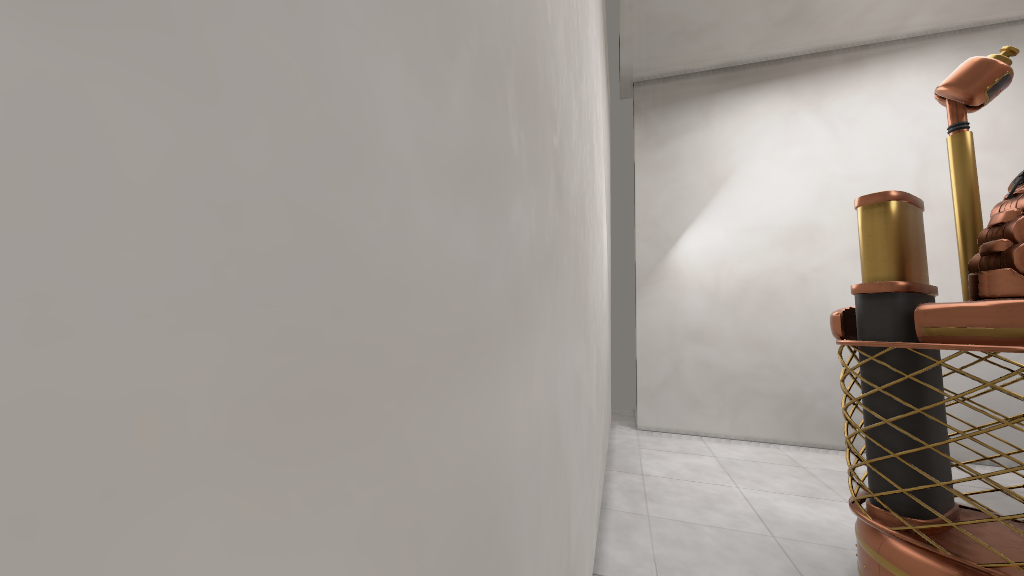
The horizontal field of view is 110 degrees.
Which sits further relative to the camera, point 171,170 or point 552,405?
point 552,405

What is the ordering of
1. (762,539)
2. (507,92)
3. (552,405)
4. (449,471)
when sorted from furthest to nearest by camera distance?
(762,539) → (552,405) → (507,92) → (449,471)

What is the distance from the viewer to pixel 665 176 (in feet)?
8.581

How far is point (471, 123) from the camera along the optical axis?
211 millimetres

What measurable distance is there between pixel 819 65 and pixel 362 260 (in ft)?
11.251

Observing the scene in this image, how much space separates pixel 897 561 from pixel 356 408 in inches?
53.82

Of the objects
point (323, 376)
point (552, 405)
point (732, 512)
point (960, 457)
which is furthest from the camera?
point (960, 457)

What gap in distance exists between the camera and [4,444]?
5.1 cm

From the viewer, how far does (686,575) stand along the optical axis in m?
1.031

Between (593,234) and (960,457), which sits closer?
(593,234)

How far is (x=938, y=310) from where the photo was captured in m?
0.898

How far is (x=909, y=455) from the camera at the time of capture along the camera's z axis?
932mm

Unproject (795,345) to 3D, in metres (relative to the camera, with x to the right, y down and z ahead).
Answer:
(1.785, 0.362, 2.280)

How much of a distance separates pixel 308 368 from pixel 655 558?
137.7 cm

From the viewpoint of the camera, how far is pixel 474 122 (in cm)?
21.5

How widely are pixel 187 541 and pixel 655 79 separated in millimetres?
3294

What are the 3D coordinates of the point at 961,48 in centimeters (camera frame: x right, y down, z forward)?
(272.6, -145.2, 219.6)

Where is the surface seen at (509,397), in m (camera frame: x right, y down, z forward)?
(-0.002, 0.084, 0.279)

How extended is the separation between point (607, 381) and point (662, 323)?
707 millimetres

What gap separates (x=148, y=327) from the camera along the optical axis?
0.067m

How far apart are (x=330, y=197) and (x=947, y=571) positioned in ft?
4.498

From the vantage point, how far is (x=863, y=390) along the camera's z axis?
1.022 metres
